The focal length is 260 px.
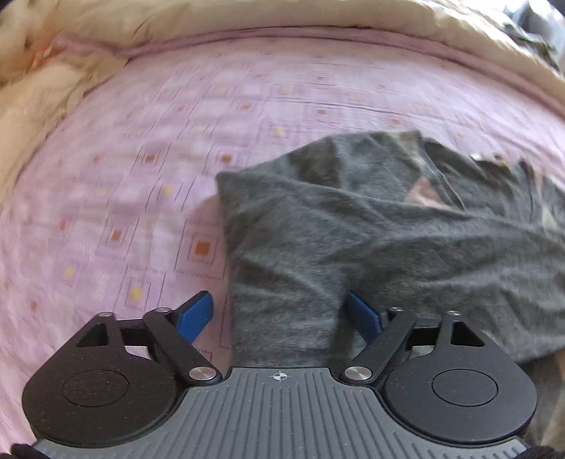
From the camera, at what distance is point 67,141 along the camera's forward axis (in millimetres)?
250

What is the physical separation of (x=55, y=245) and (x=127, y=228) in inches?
3.28

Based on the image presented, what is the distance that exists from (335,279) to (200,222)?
9.3cm

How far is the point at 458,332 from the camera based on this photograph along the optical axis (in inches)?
3.00

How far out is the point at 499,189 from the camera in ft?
0.555

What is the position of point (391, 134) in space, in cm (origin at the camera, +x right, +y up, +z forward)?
(9.6, 8.7, 20.2)

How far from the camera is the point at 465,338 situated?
7.2 cm

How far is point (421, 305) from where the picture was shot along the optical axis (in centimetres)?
12.8

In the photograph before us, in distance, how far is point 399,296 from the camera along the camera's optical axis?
0.433 feet

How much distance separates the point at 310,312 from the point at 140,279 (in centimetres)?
10.7

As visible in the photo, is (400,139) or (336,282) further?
(400,139)

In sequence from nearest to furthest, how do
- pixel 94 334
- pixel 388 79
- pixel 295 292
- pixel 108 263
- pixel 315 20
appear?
pixel 94 334 → pixel 295 292 → pixel 108 263 → pixel 388 79 → pixel 315 20

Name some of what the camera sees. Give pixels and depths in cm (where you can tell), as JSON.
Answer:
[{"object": "pink sheet", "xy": [123, 212], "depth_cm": 17.7}, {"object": "cream duvet", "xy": [42, 106]}, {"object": "grey sweater", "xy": [371, 247], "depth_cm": 14.7}]

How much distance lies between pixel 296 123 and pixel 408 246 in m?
0.143

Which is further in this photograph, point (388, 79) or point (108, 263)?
point (388, 79)

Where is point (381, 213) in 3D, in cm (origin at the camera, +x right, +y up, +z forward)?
(6.4, 1.5, 15.9)

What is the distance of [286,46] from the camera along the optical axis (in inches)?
13.31

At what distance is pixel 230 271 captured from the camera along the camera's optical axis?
14.3 cm
